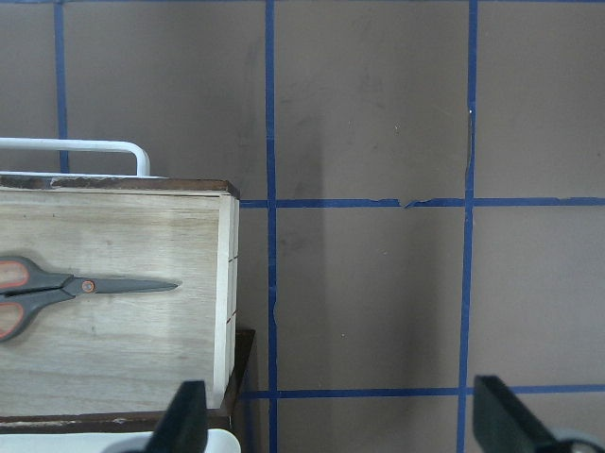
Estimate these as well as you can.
On which side, left or right, of the fingers is the white handle at (x=7, y=143)?
left
Give the horizontal offset in the image from the fingertips to the scissors. I need it in cm. Digits only. Count left as positive.
26.7
Does the TCP fall short of the scissors after 60cm along its heading?
no
From the hand camera, give the white handle at (x=7, y=143)'s vertical offset from the gripper centerline. I need it in cm. Digits only. Count down as positive.
-11.0
Forward distance along the approach axis, fingertips to the white handle at (x=7, y=143) in cm? Digits only.
23.1
